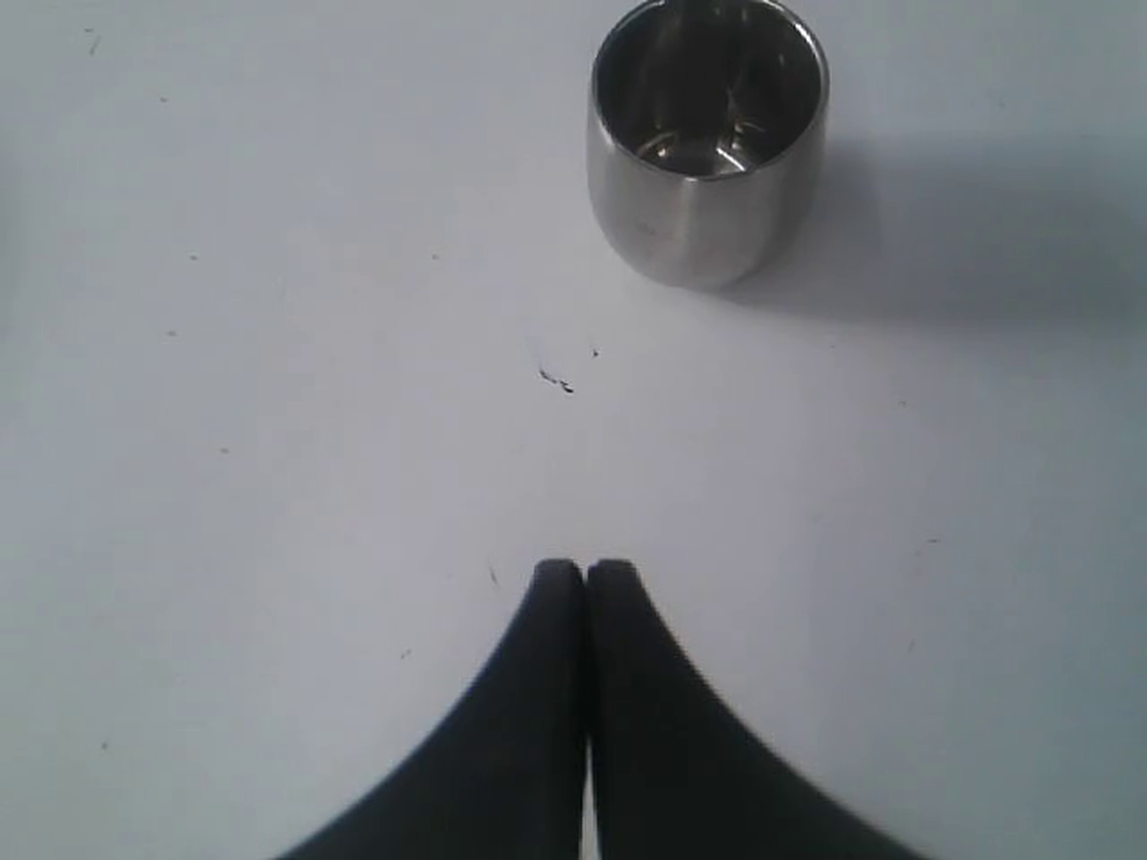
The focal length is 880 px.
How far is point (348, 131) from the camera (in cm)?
36.2
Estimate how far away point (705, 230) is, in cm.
26.6
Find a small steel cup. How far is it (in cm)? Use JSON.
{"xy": [710, 88], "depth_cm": 29.8}
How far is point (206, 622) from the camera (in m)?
0.286
